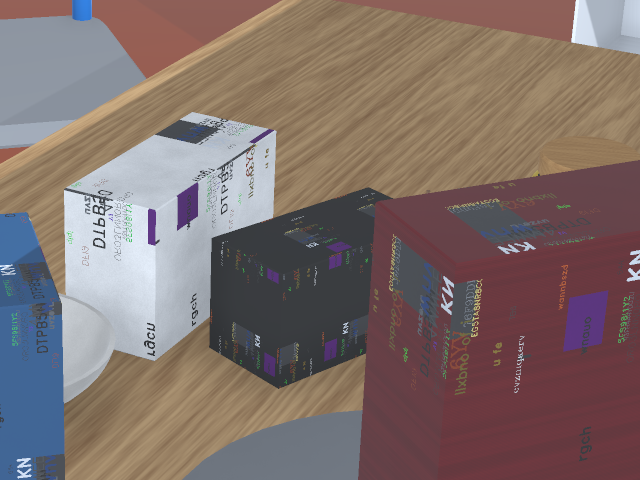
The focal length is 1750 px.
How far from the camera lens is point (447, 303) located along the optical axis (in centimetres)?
55.9

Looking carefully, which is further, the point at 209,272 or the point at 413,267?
the point at 209,272

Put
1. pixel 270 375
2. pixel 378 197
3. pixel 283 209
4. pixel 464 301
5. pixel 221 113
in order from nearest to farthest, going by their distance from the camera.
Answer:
pixel 464 301 → pixel 270 375 → pixel 378 197 → pixel 283 209 → pixel 221 113

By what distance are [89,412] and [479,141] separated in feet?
1.713

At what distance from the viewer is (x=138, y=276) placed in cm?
104.0

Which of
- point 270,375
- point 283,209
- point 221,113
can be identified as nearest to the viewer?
point 270,375

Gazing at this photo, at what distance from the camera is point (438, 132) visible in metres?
1.431

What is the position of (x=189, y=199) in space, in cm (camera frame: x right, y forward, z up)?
(-7.8, 105.2, 2.4)

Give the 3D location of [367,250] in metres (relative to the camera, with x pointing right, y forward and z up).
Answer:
(0.028, 1.047, -0.006)

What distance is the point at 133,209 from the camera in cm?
102.4

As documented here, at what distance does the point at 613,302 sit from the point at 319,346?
0.472 meters

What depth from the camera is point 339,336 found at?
105.6cm

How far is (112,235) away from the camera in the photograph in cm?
103.8

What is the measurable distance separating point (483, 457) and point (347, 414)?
1.282 ft

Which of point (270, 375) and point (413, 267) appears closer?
point (413, 267)

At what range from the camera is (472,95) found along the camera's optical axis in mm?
1516

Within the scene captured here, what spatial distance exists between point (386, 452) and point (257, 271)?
0.414 m

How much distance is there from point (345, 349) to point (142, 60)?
8.990ft

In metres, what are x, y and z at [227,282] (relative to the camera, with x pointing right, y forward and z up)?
(-0.055, 1.045, -0.025)

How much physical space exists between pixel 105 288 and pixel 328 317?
0.136 meters

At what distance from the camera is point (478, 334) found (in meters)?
0.566

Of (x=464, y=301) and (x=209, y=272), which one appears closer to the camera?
(x=464, y=301)

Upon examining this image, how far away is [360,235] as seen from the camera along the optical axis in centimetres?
105.7
